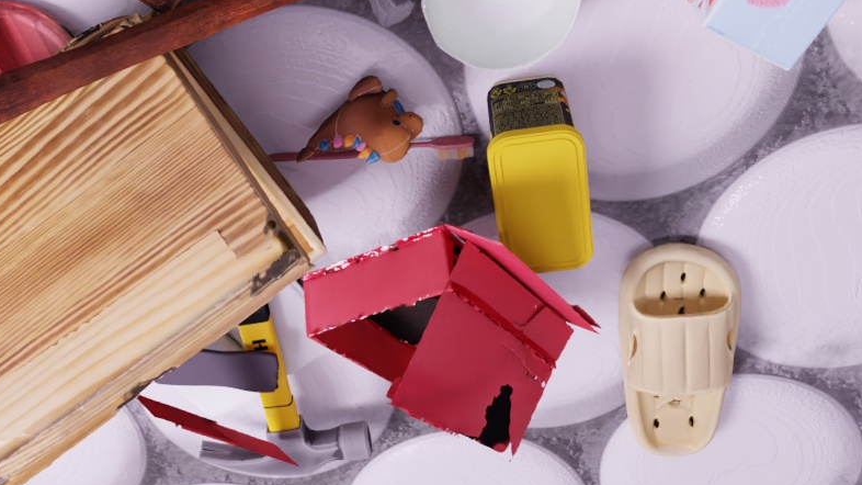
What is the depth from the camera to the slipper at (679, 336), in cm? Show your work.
Opposite edges: (679, 243), (679, 454)
Physical span parallel to the image plane ≈ 19.8 cm
Span in the image = 454 − 243 = 211 px
Focal length ≈ 1010 px
Distance from the camera = focal length × physical span / span in the image = 1010 × 19.8 / 211 = 94.8 cm
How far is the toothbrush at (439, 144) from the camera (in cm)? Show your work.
Opposite edges: (268, 154), (474, 152)
Physical span parallel to the image plane ≈ 17.8 cm
Span in the image = √((474 − 268)² + (154 − 152)²) = 206 px
Distance from the camera = focal length × physical span / span in the image = 1010 × 17.8 / 206 = 87.3 cm
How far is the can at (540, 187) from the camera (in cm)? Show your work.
Opposite edges: (529, 77), (550, 271)
Physical span parallel to the image plane ≈ 15.9 cm
Span in the image = √((550 − 529)² + (271 − 77)²) = 195 px
Distance from the camera = focal length × physical span / span in the image = 1010 × 15.9 / 195 = 82.4 cm
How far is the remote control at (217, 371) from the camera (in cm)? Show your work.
Opposite edges: (160, 377), (277, 387)
Physical span parallel to the image plane ≈ 11.0 cm
Span in the image = √((277 − 160)² + (387 − 377)²) = 117 px
Distance from the camera = focal length × physical span / span in the image = 1010 × 11.0 / 117 = 95.0 cm
